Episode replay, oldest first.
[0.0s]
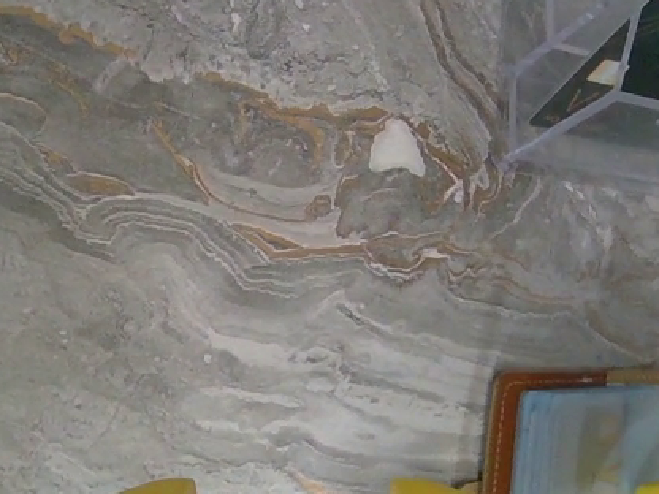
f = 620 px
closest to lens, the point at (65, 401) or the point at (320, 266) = The point at (65, 401).
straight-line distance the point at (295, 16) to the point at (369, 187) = 5.6 cm.
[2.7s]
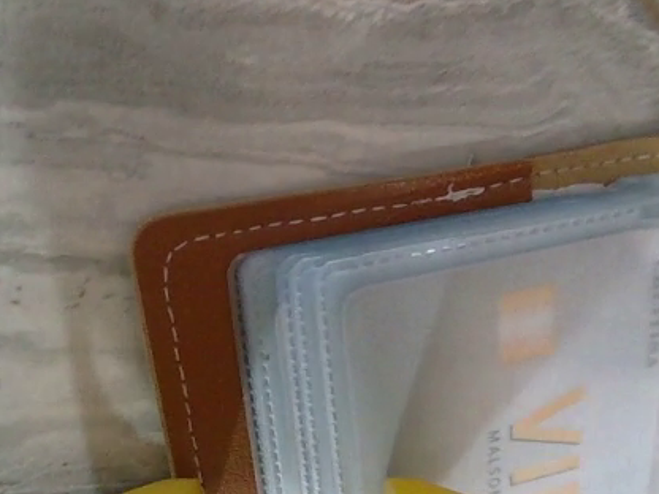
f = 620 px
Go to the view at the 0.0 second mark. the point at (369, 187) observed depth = 20.1 cm.
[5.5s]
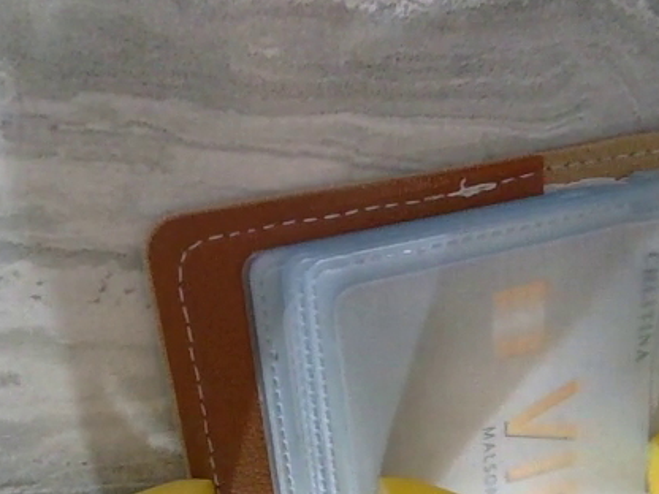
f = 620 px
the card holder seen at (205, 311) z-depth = 8.2 cm.
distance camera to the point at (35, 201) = 7.5 cm.
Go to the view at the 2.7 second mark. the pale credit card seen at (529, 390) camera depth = 9.4 cm.
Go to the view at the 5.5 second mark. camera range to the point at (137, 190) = 7.8 cm.
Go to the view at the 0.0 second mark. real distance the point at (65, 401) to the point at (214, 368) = 4.2 cm.
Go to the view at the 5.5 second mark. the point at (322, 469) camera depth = 8.9 cm.
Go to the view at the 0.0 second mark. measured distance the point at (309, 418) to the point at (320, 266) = 4.9 cm.
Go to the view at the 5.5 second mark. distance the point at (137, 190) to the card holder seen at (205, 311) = 1.8 cm.
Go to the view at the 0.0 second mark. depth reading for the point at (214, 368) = 18.0 cm.
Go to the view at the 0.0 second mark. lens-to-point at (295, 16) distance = 18.6 cm.
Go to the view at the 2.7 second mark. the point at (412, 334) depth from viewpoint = 8.6 cm.
